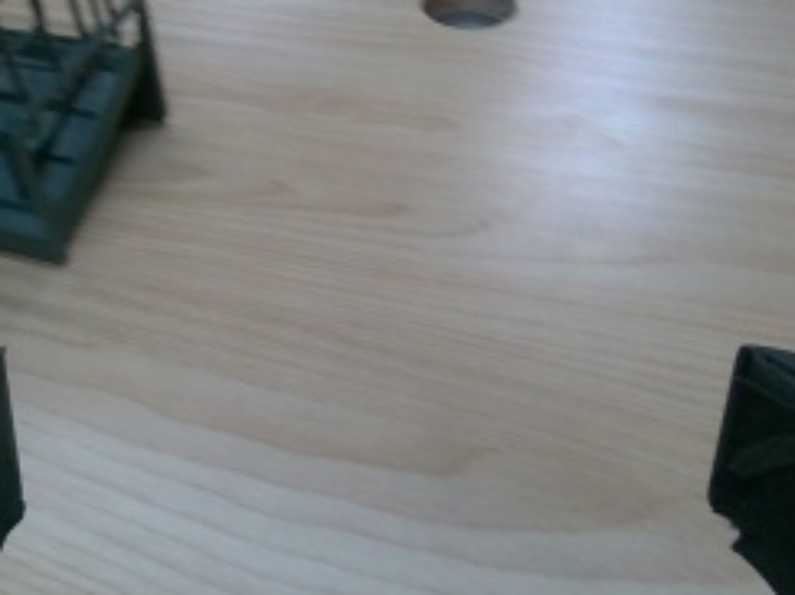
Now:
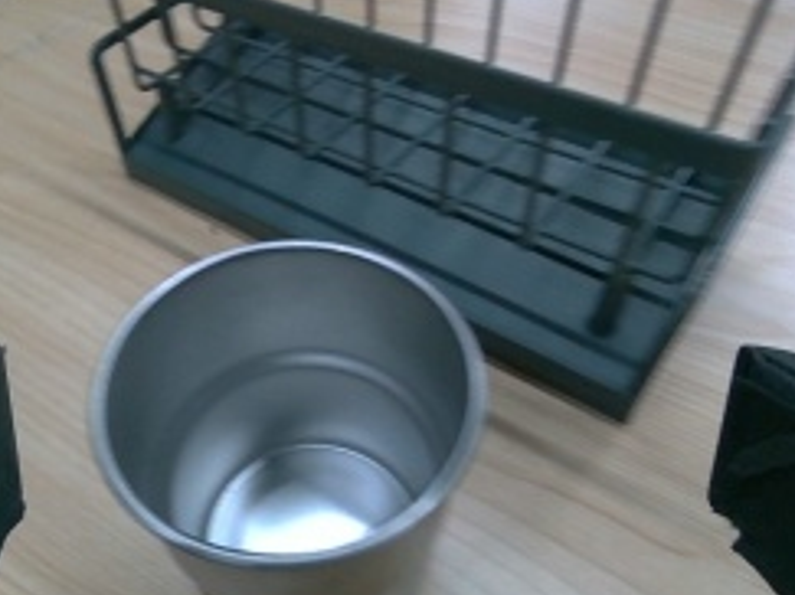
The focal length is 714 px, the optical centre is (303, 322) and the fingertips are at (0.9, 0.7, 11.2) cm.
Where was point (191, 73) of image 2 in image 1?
out of view
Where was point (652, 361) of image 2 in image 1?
[78, 211]
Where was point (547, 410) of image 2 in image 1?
[0, 269]
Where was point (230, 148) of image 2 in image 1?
out of view
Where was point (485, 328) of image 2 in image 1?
out of view
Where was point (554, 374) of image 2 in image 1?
out of view
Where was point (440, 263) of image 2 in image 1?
out of view
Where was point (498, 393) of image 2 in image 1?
out of view
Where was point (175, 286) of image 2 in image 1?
out of view
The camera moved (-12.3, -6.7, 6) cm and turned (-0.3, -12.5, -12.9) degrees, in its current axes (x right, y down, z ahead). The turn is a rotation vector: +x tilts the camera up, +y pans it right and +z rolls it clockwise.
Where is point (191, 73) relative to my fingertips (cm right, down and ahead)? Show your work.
In image 1: out of view, so can't triangulate
Depth ~ 31.4 cm
Right of the camera = (x - centre x) * depth / focal length = (191 - 303) * 31.4 / 714 = -4.9 cm
Down from the camera = (y - centre y) * depth / focal length = (73 - 322) * 31.4 / 714 = -11.0 cm
From the fingertips = (right, down, depth) - fingertips = (-4.9, -11.0, 31.4) - (0.9, 0.7, 11.2) = (-5.8, -11.7, 20.2) cm
Between the fingers? no
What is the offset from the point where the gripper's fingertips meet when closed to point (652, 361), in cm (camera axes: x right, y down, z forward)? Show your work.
In image 1: (78, 211)
Lens distortion: small
Corrected for the turn = (78, 211) rotated by (0.3, 12.5, 12.9) degrees = (268, 183)
Shift in x = 268 - 652 = -384 px
Pixels from centre = 268 - 303 = -35 px
Depth = (focal length * move right - pixels from centre * move ahead) / shift = (714 * (-12.3) - (-35) * 6) / (-384) = (-8782.2 - (-210)) / (-384) = -8572.2 / (-384) = 22.3 cm
Right of the camera = (x - centre x) * depth / focal length = (652 - 303) * 22.3 / 714 = 10.9 cm
Down from the camera = (y - centre y) * depth / focal length = (361 - 322) * 22.3 / 714 = 1.2 cm
From the fingertips = (right, down, depth) - fingertips = (10.9, 1.2, 22.3) - (0.9, 0.7, 11.2) = (10.0, 0.5, 11.1) cm
Between the fingers? no
